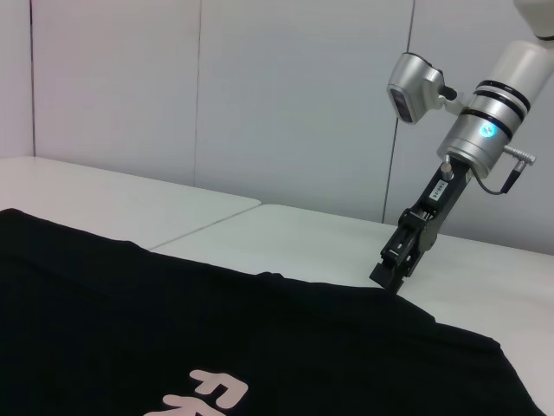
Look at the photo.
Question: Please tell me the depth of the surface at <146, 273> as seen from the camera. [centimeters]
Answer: 55.9 centimeters

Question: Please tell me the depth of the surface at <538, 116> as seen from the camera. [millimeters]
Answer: 761 millimeters

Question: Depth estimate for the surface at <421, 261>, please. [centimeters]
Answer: 68.6 centimeters

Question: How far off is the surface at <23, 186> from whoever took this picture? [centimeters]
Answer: 87.1 centimeters

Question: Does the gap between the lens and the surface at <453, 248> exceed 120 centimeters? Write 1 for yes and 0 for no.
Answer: 0

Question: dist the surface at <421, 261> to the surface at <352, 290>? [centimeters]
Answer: 18.2 centimeters

